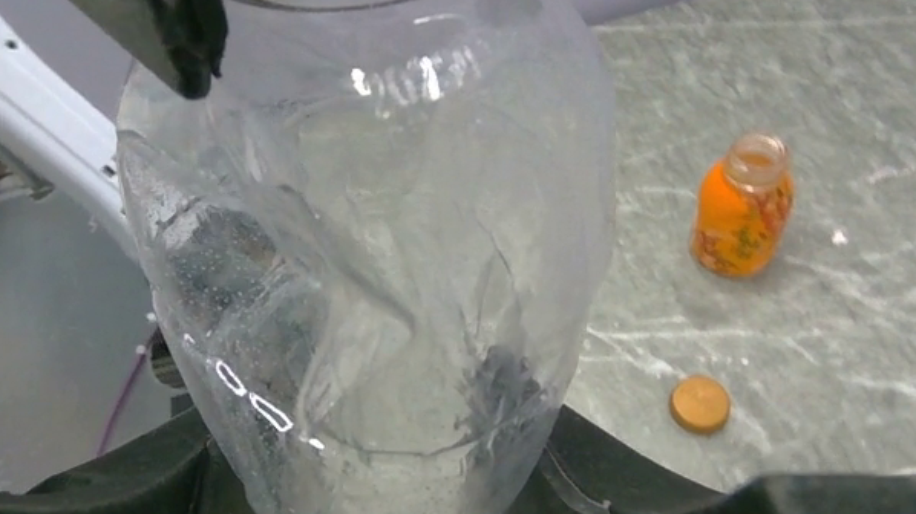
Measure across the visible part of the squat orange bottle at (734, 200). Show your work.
Real size ≈ 6.1 cm
Opposite edges: (701, 190), (787, 218)
Apparent size = sqrt((787 - 701)^2 + (218 - 190)^2) = 90 px
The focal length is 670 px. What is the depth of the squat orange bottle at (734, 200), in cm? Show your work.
Depth = focal length * real size / apparent size = 670 * 6.1 / 90 = 45.4 cm
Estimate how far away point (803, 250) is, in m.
0.525
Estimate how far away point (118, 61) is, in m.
0.685
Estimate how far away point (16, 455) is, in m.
0.574
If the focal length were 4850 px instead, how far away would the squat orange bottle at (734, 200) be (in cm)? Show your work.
Depth = focal length * real size / apparent size = 4850 * 6.1 / 90 = 328.7 cm
